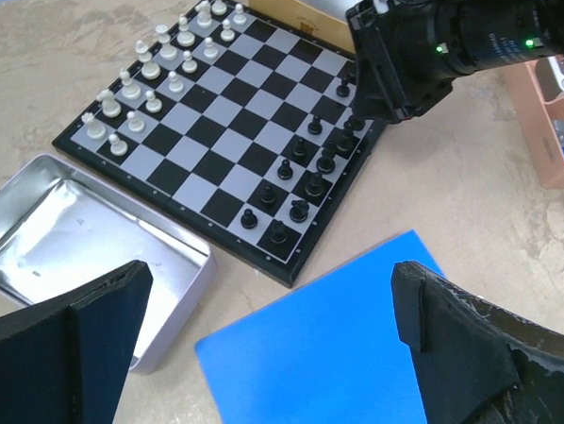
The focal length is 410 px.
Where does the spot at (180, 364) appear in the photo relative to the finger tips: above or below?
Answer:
In the photo, the spot at (180, 364) is below the finger tips.
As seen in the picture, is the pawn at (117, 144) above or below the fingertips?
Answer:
The pawn at (117, 144) appears above the fingertips in the picture.
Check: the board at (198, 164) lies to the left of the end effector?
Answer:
Yes
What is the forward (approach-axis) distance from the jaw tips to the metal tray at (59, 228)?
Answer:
About 6.2 inches along the axis.
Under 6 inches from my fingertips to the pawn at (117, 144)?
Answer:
No
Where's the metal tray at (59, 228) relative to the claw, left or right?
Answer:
Hmm, left.
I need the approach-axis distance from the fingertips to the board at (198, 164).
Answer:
It's 8.6 inches.
